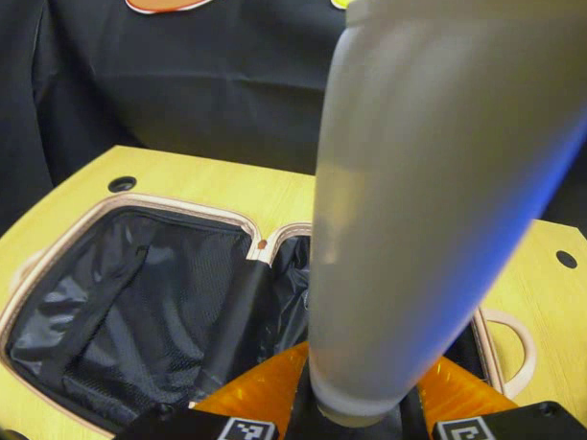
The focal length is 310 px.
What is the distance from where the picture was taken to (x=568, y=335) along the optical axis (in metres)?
0.267

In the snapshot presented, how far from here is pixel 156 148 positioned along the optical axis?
0.557 meters

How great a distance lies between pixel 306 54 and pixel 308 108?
0.334 ft

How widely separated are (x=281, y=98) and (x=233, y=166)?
0.559 feet

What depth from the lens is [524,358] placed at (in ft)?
0.817

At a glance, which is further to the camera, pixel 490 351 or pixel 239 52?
pixel 239 52

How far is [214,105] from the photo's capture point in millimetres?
482

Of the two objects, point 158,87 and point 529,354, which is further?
point 158,87

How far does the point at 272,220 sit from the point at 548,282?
45.9cm

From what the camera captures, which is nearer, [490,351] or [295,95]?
[490,351]

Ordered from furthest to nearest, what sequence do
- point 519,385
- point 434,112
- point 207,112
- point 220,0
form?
point 207,112
point 220,0
point 519,385
point 434,112

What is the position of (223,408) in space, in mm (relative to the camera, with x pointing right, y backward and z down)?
(-27, -80, 69)

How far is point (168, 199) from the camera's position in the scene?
333 millimetres

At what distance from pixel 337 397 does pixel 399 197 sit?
0.087 meters

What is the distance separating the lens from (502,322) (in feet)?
0.925

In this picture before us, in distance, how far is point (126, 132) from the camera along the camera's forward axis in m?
0.541

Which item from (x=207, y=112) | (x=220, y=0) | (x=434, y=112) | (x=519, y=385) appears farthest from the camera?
(x=207, y=112)

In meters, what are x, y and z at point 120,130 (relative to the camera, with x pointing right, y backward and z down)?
(-0.376, -0.540, -0.201)

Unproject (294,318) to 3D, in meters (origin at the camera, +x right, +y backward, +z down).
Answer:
(-0.002, -0.288, 0.111)

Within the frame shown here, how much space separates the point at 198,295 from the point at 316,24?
16.93 inches

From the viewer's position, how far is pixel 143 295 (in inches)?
10.42

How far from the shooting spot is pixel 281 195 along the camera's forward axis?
0.490 m

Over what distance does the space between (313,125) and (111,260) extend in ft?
1.217
